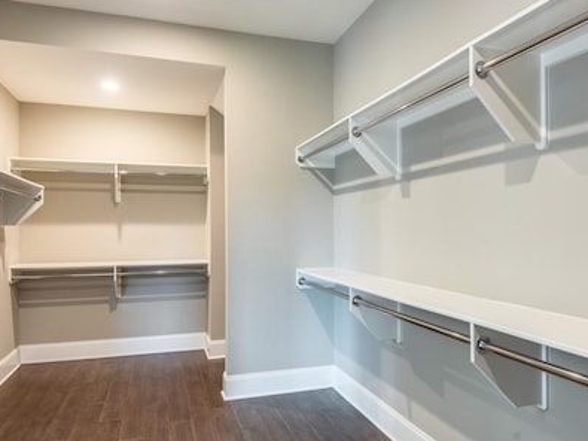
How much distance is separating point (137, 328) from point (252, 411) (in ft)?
6.09

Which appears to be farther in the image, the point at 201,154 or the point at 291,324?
the point at 201,154

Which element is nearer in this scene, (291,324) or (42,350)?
(291,324)

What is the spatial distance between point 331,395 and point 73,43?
121 inches

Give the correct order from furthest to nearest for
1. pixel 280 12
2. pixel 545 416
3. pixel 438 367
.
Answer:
pixel 280 12 → pixel 438 367 → pixel 545 416

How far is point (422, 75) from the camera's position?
1.69 metres

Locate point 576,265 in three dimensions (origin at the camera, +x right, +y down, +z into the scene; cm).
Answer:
(95, 16, 139)

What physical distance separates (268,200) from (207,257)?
136 cm

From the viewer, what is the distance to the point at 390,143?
93.5 inches

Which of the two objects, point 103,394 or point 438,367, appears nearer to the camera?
point 438,367

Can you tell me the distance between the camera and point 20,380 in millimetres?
3407

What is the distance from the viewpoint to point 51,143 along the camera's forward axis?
13.2 feet

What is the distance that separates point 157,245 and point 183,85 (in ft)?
5.48

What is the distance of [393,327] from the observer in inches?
93.7

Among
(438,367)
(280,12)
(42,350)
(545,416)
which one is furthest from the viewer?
(42,350)

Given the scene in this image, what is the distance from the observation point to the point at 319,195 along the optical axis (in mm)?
3277

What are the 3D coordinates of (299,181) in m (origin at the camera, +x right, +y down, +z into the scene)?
(0.05, -0.30, 3.24)

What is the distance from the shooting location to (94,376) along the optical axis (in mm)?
3527

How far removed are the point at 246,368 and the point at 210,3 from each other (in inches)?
101

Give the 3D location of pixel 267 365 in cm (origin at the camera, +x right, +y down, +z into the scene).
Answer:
(-21, 112, 314)

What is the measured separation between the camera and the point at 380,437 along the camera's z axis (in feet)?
8.06

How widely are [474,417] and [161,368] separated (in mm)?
2803

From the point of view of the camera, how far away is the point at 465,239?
1.91 m
